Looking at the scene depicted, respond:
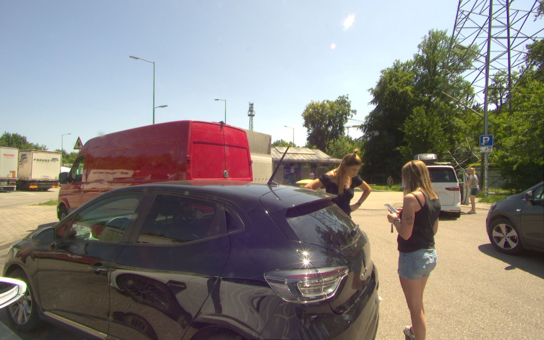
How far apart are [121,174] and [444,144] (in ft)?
109

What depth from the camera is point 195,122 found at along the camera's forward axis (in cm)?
507

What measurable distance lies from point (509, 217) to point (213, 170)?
5.95 metres

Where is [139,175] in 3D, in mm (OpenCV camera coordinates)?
(-2725, 1, 5689)

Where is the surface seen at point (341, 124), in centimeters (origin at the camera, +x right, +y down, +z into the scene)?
(1667, -1176, 6681)

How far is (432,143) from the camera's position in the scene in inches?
1211

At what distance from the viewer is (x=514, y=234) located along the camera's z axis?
5.22 m

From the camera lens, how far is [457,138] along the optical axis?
49662mm

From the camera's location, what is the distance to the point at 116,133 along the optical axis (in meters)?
6.59

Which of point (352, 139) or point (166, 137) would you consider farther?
point (352, 139)

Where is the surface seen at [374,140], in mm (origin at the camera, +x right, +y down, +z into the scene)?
(18826, -6193, 50991)

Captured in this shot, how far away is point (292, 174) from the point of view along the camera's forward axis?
2960 cm

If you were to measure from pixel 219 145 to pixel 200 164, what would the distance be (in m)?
0.59

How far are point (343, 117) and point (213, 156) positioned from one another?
6177cm

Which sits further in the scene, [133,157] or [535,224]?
[133,157]

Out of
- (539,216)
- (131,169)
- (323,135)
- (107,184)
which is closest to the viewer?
(539,216)

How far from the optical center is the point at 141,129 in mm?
5845

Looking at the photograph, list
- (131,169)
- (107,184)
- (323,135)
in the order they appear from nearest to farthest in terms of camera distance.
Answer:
(131,169), (107,184), (323,135)

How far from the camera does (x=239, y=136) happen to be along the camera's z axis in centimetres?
597

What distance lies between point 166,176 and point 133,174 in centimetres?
116

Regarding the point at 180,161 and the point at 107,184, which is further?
the point at 107,184

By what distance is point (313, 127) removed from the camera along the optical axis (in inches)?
2484

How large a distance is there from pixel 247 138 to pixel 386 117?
49622 millimetres
